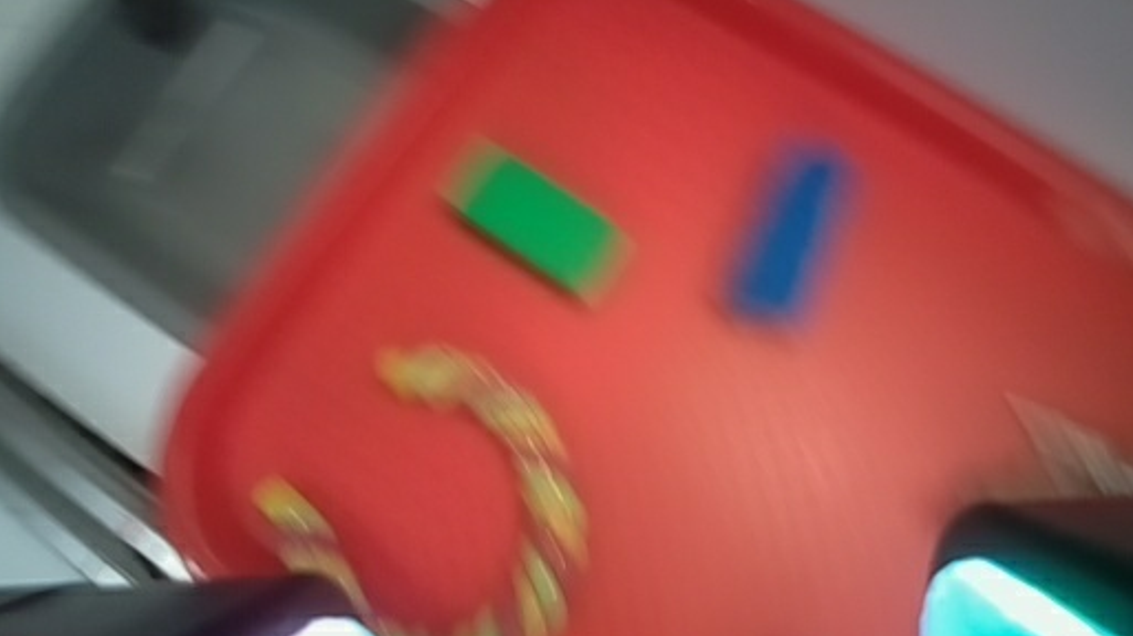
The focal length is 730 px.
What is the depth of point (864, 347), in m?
0.270
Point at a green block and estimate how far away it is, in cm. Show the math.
Position in the image: (535, 219)
Opposite edges: (464, 173), (605, 268)
Size in pixels = sqrt((605 - 464)^2 + (268 - 173)^2) = 170 px
True size ≈ 6.3 cm
Distance from the camera = focal length * true size / size in pixels = 730 * 6.3 / 170 = 27.1 cm
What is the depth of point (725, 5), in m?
0.291
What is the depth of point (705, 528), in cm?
25.4
